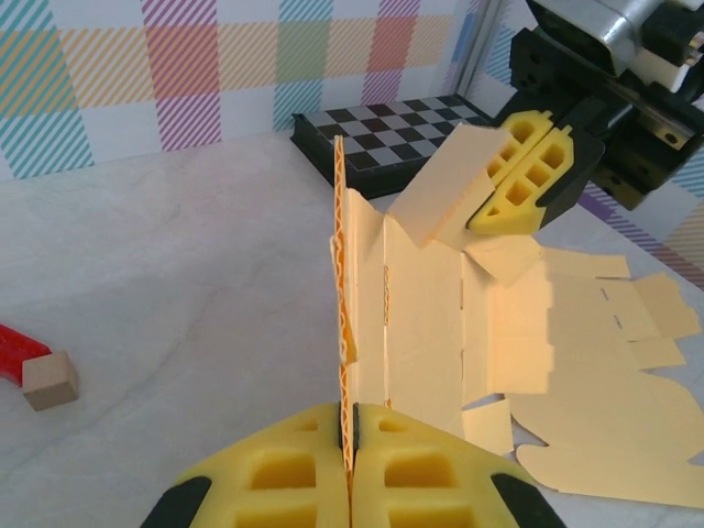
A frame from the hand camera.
Question: Which is at a greater distance from the camera, pixel [238, 100] or the box at [424, 319]?
Answer: pixel [238, 100]

Question: Which is at a greater distance from the camera, pixel [251, 272] or pixel [384, 113]?
Answer: pixel [384, 113]

Question: Which is at a greater distance from the camera, pixel [464, 455] or pixel [143, 264]?
Answer: pixel [143, 264]

Question: Which is at a greater distance from the camera, pixel [94, 87] or pixel [453, 288]?
Answer: pixel [94, 87]

Question: In three-dimensional space, how far apart are pixel [251, 272] and the box at [424, 319]?
Answer: about 13.0 in

Question: So how far is pixel [143, 264] from pixel [238, 100]?
Answer: about 11.5 in

